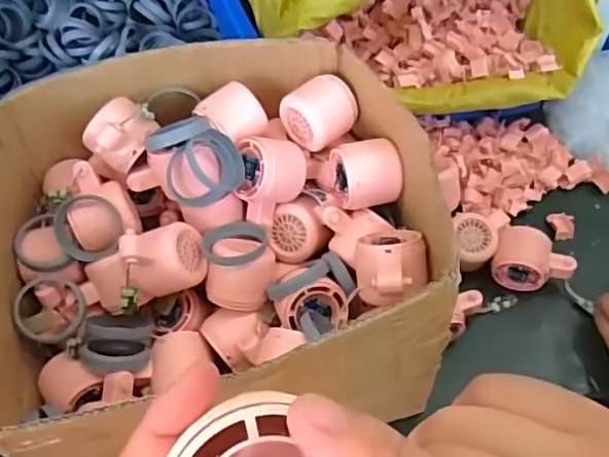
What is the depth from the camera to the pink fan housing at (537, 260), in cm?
65.6
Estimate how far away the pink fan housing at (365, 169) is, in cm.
53.1
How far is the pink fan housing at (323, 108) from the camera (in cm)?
54.6
